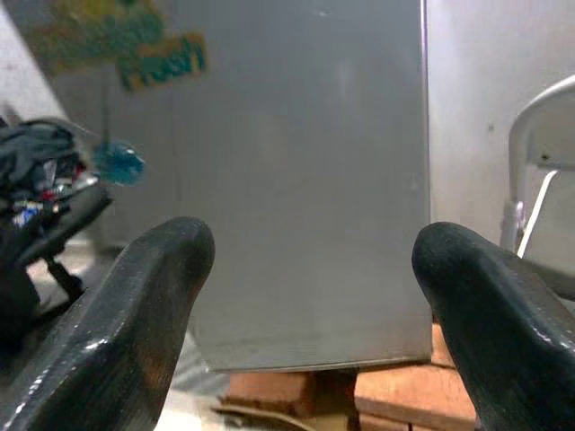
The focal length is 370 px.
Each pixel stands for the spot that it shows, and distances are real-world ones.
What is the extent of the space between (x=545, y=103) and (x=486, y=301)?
447mm

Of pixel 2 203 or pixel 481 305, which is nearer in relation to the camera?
pixel 481 305

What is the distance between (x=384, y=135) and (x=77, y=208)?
933mm

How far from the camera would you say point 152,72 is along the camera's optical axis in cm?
43.4

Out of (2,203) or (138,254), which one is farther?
(2,203)

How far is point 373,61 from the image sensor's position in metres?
0.423

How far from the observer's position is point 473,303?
0.250 feet

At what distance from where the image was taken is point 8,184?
3.294 feet

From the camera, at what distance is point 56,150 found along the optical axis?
107.6 cm

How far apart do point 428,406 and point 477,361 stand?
0.711m

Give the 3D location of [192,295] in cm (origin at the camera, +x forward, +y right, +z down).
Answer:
(9.1, -2.4, 2.0)

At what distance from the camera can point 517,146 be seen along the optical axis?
1.588 ft

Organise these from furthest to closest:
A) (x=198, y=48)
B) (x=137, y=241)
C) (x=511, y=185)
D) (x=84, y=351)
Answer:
(x=511, y=185)
(x=198, y=48)
(x=137, y=241)
(x=84, y=351)

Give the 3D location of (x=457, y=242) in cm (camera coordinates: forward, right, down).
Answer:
(8.5, 3.9, 0.7)

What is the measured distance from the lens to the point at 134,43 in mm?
418

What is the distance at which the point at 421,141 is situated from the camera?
468 mm

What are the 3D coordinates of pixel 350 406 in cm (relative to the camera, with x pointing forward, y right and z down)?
(85.0, 14.2, 44.8)

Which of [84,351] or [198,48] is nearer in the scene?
[84,351]

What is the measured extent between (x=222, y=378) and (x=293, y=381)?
0.231 m

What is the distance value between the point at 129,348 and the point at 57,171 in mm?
1232

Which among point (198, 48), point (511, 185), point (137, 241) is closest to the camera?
point (137, 241)

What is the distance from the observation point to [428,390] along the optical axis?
68.9 cm

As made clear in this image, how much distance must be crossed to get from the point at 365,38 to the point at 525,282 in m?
0.406
